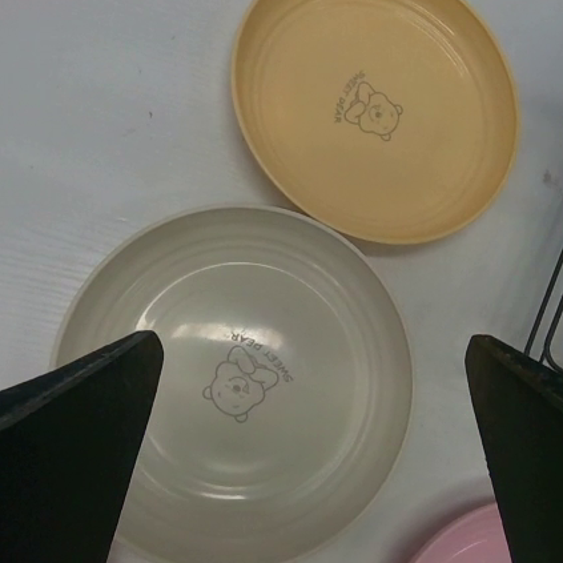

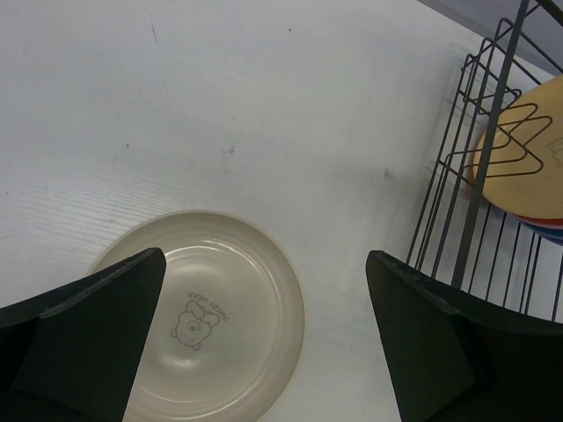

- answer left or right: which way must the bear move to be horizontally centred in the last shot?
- Right.
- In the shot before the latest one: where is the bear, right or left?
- Right.
